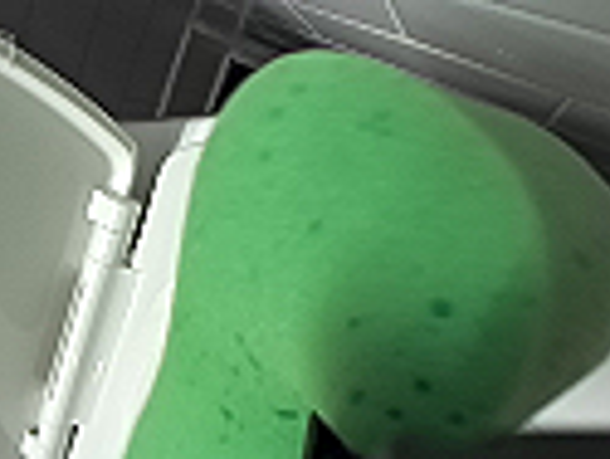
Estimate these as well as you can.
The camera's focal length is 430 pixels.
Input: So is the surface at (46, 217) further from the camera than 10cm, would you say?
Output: Yes
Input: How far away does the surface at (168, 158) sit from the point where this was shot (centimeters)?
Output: It's 26cm away.
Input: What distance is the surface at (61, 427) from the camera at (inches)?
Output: The camera is 11in from the surface at (61, 427).
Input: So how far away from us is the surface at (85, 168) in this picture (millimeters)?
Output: 237mm or so.
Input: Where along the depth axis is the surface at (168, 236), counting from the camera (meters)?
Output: Approximately 0.26m.
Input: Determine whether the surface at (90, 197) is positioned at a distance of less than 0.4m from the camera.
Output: Yes
